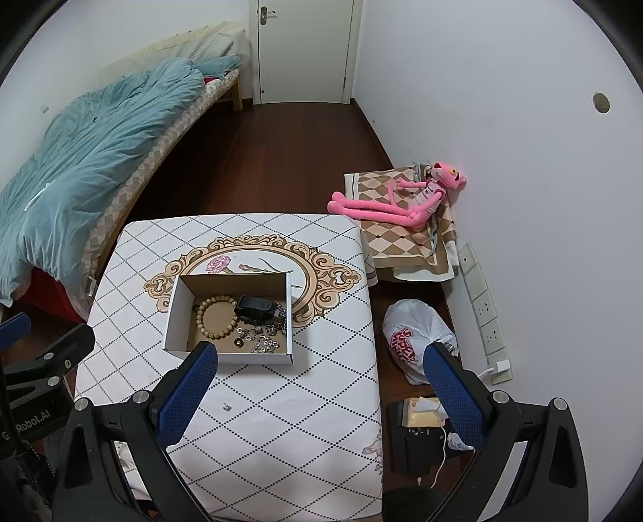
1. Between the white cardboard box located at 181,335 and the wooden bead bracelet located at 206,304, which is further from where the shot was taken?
the wooden bead bracelet
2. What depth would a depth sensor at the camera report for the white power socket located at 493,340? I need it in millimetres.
around 545 millimetres
